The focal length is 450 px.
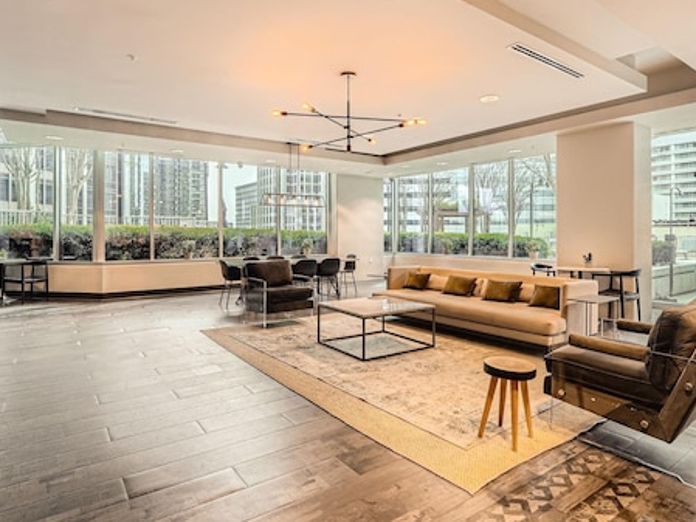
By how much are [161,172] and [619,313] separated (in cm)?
938

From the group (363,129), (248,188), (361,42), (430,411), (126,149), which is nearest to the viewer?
(430,411)

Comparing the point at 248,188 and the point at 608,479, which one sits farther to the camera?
the point at 248,188

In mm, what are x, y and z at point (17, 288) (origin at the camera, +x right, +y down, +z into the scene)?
(-6566, 538, 9321)

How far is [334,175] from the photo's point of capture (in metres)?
12.3

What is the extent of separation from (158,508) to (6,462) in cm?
116

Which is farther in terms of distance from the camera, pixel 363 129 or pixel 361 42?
pixel 363 129

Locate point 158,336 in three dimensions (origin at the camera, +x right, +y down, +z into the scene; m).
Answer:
(-2.39, 0.96, 5.89)

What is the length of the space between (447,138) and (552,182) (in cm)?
259

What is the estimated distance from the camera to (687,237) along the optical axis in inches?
285

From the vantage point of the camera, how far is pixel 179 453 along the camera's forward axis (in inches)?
110

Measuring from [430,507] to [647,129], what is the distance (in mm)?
6871

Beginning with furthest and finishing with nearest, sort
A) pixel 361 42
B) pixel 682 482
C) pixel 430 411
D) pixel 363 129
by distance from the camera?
pixel 363 129, pixel 361 42, pixel 430 411, pixel 682 482

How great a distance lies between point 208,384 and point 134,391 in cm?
59

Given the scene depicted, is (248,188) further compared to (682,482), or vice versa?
(248,188)

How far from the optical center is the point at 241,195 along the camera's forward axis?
11205mm

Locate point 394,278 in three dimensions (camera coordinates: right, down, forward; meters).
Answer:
(0.74, 0.26, 7.02)

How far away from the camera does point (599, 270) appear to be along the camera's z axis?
611cm

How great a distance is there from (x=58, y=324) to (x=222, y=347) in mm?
3100

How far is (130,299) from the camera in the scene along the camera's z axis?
363 inches

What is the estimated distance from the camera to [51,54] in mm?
4645

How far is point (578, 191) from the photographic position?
7.06 metres

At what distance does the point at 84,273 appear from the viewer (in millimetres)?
9259
